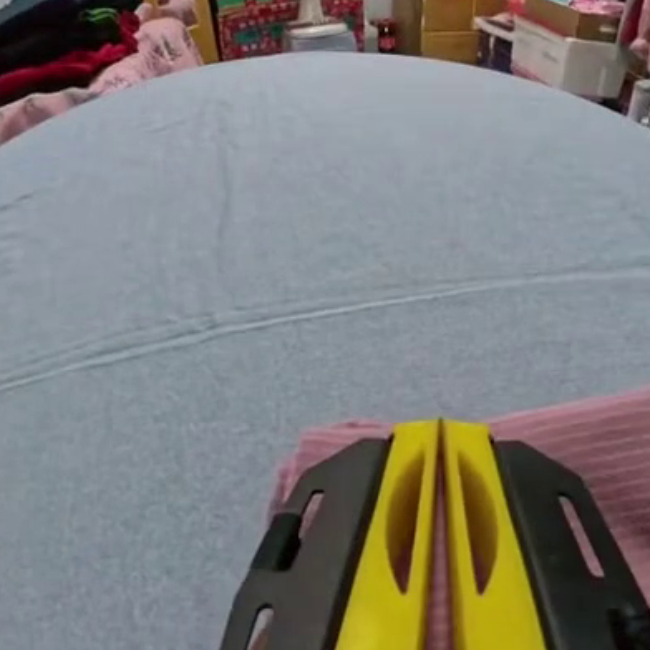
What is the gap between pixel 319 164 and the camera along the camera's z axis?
440mm

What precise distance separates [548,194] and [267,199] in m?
0.24

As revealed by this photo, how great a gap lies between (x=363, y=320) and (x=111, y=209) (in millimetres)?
307

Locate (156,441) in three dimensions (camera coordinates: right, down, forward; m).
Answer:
(-0.097, 0.061, 0.255)

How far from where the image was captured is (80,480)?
24.7 cm

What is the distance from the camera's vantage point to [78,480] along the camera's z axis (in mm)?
247

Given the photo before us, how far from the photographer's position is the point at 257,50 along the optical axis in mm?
2611

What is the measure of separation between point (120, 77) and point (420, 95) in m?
1.21

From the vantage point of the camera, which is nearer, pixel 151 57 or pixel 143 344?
pixel 143 344

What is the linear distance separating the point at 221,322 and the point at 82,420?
4.23 inches

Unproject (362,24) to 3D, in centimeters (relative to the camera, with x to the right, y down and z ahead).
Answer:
(13.0, -187.3, 267.1)

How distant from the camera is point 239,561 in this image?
0.20 m

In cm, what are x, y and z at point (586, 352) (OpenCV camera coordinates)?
(15.4, 1.1, 25.1)

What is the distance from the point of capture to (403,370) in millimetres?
261

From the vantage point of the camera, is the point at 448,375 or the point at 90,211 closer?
the point at 448,375

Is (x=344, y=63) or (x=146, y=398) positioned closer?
(x=146, y=398)

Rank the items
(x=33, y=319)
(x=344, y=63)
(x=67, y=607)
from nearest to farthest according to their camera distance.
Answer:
(x=67, y=607) → (x=33, y=319) → (x=344, y=63)

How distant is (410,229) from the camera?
0.35 metres

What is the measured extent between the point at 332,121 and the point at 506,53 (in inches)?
104.82

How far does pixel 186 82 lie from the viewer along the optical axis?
713 millimetres

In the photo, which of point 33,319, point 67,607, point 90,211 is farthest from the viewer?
point 90,211

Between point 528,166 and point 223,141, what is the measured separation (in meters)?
0.32

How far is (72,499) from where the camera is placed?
239 millimetres
